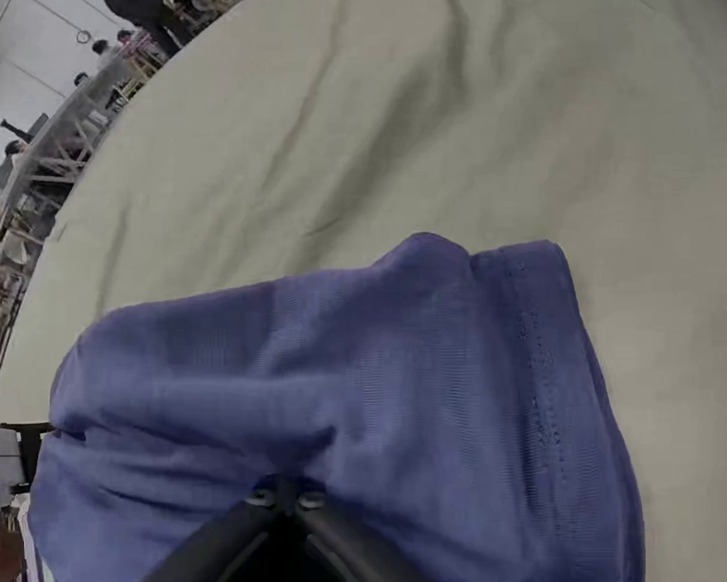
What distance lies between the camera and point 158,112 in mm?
536

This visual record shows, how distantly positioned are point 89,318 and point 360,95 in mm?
326

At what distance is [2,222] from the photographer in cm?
122.6

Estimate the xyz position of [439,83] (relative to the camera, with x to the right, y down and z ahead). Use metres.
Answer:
(0.049, -0.118, 0.173)

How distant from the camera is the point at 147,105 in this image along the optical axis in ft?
2.289

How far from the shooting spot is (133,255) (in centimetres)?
26.9

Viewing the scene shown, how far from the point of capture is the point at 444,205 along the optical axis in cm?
13.7

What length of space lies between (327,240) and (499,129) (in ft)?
0.318

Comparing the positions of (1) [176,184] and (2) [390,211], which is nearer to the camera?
(2) [390,211]

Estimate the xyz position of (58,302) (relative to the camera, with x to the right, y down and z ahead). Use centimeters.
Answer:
(-45.6, 0.5, 37.3)

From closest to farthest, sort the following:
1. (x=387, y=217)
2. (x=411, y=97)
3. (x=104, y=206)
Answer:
(x=387, y=217)
(x=411, y=97)
(x=104, y=206)

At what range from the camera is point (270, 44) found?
0.363 m

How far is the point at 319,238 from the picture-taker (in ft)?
0.522

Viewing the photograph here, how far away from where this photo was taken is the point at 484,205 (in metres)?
0.129

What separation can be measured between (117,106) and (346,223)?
5.775 m

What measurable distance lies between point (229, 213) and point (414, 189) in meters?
0.126

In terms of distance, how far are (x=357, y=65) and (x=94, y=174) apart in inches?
33.51

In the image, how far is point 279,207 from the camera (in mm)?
185

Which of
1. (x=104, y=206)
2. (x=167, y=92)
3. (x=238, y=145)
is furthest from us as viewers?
(x=167, y=92)

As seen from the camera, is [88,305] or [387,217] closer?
[387,217]

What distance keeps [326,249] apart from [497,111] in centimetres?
10.8

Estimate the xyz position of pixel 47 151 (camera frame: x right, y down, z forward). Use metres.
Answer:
(-1.239, -0.641, 0.903)

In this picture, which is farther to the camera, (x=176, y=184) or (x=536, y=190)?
(x=176, y=184)
